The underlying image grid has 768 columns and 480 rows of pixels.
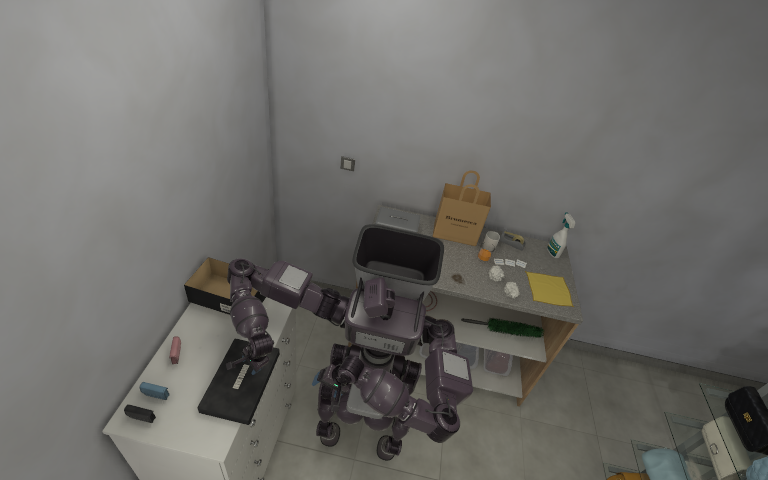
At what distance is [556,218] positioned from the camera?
8.317 ft

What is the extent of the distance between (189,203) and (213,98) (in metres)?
0.452

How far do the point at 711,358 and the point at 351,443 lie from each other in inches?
104.03

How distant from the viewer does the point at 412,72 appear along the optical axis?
2133 millimetres

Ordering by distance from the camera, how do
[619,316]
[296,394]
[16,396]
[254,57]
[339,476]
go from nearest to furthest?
[16,396] → [254,57] → [339,476] → [296,394] → [619,316]

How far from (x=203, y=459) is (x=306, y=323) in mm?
1572

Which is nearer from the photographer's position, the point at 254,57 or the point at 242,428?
the point at 242,428

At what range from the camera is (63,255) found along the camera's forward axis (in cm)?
116.9

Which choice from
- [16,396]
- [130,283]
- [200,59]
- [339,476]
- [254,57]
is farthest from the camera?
[339,476]

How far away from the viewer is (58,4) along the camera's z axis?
39.03 inches

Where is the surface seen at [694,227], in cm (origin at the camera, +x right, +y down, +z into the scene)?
(176.6, -7.1, 241.1)

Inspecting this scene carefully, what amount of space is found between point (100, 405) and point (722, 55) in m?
2.851

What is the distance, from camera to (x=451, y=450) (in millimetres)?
2549

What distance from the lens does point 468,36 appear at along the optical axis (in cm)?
198.1

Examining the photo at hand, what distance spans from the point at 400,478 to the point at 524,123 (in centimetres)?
206.3

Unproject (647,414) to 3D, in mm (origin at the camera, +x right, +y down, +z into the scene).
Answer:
(1806, 1196, 2905)

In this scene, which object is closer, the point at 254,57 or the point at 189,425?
the point at 189,425

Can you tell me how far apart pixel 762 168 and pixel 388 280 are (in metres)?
2.015

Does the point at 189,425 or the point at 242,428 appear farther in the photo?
the point at 242,428

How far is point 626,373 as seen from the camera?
313.5cm

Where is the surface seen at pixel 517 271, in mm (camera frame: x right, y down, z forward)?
(755, 178, 2395)

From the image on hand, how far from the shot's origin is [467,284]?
2267 mm

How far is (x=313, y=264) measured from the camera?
316.9cm
